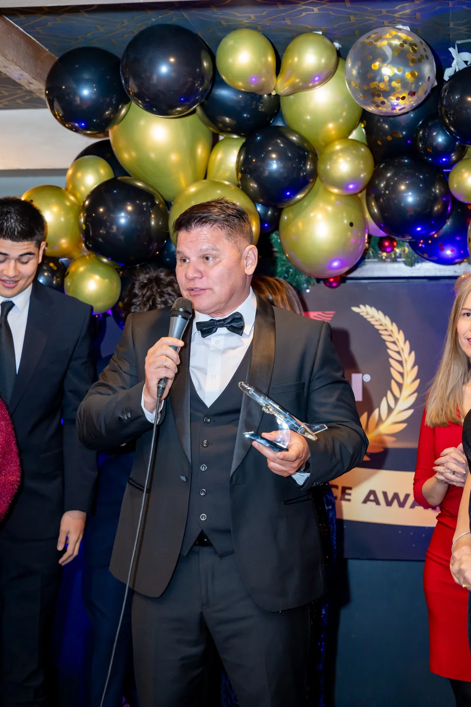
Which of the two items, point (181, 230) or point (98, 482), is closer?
point (181, 230)

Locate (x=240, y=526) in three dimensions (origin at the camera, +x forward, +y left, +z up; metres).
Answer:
(1.72, -0.01, -0.44)

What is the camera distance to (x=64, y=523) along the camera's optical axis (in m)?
2.39

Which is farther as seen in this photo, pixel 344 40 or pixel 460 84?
pixel 344 40

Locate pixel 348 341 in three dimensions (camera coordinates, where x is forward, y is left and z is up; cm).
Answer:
(323, -54, 6)

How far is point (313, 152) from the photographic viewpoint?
2.70 meters

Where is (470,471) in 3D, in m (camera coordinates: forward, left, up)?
(1.62, -0.57, -0.29)

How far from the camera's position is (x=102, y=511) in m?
2.71

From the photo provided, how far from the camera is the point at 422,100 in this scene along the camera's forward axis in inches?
97.8

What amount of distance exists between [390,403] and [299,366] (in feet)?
4.70

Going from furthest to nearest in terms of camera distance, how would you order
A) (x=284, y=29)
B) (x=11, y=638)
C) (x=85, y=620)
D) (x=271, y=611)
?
(x=85, y=620), (x=284, y=29), (x=11, y=638), (x=271, y=611)

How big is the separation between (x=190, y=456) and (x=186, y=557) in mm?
266

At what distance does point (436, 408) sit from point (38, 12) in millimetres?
2187

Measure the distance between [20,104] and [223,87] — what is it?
1409 mm

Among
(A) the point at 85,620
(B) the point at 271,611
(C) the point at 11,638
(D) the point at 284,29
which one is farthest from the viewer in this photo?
(A) the point at 85,620

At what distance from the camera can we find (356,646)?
3.28 m

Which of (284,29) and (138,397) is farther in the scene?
(284,29)

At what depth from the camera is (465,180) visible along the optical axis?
2.51 meters

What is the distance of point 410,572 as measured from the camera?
3250mm

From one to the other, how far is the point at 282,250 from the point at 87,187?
92 centimetres

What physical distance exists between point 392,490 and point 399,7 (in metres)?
2.05

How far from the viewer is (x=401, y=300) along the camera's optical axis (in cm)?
321

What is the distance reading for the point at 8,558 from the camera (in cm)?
235
